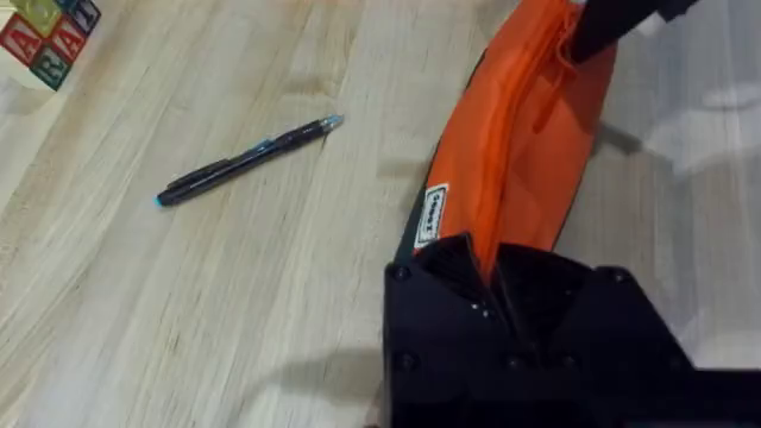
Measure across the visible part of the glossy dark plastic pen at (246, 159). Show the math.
Physical size ≈ 14.7 cm
Edge pixels: (155, 201), (341, 116)
Size in pixels = √((341 - 155)² + (201 - 116)²) = 205 px
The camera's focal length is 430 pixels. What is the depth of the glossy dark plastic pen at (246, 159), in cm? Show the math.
Distance from the camera = focal length · physical size / size in pixels = 430 · 14.7 / 205 = 30.8 cm
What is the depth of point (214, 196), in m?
0.312
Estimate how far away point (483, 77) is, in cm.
23.0
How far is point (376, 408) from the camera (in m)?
0.246
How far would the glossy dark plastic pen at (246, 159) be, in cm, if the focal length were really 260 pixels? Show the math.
Distance from the camera = focal length · physical size / size in pixels = 260 · 14.7 / 205 = 18.6 cm
